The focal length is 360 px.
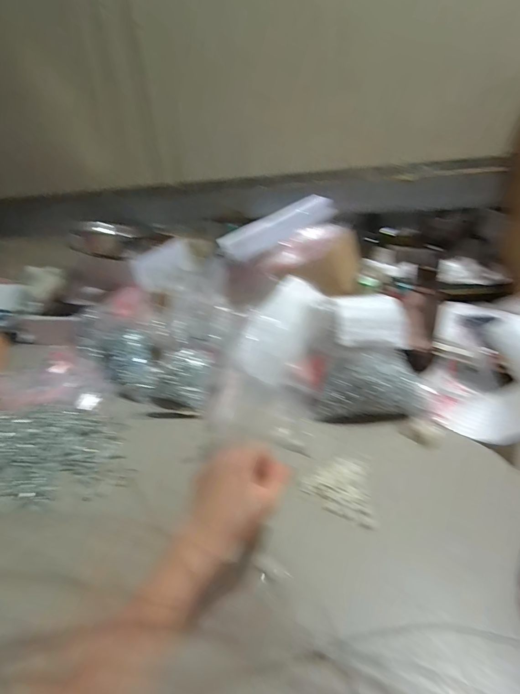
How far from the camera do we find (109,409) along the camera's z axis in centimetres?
68.6

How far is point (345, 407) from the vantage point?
0.598 metres

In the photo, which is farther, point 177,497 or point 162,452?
point 162,452

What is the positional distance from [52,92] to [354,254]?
1.669 metres

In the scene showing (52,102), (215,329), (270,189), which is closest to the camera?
(215,329)

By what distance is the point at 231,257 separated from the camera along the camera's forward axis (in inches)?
31.41

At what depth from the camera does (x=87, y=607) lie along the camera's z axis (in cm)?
43.4

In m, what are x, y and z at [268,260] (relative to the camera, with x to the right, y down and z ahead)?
(0.019, -0.194, 0.804)

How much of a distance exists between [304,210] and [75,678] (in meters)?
0.866

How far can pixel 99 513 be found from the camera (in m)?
0.503

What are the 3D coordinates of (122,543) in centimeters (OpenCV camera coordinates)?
(-18.6, 26.4, 48.0)

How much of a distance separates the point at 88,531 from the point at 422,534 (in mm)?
431

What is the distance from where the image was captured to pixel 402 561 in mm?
402

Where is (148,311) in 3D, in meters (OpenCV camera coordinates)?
(-0.268, -0.086, 0.856)

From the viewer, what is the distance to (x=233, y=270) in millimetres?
802

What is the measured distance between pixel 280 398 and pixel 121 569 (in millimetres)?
344

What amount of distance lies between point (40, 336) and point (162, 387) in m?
0.675

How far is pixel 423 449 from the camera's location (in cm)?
51.0

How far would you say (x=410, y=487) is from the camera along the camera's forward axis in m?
0.457

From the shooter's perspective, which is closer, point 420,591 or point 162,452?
point 420,591

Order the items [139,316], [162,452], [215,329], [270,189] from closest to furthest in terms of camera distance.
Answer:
[162,452] < [215,329] < [139,316] < [270,189]

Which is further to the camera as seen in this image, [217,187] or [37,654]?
[217,187]

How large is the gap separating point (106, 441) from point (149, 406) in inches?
3.93
